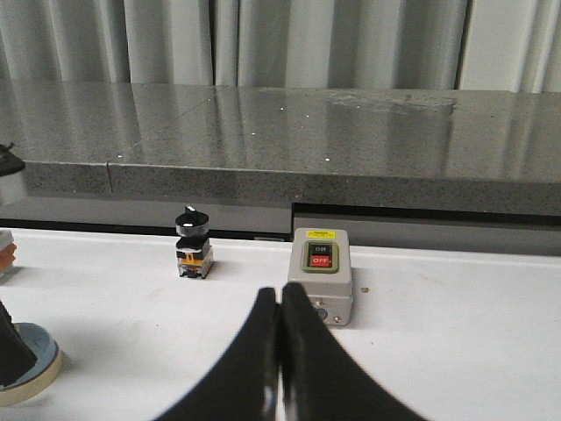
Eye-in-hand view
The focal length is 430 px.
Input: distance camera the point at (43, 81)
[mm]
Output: 1048 millimeters
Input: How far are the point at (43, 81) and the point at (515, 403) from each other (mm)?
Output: 1125 millimeters
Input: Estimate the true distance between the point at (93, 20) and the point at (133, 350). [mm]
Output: 976 millimeters
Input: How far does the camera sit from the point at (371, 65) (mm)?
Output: 1058 millimeters
